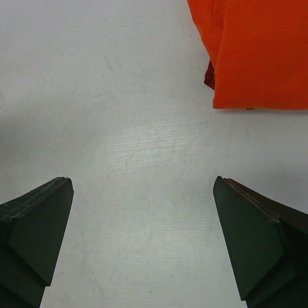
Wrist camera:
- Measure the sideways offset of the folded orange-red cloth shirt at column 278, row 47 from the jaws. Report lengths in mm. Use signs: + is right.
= +153
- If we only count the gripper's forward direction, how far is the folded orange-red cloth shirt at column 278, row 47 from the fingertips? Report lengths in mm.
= 188
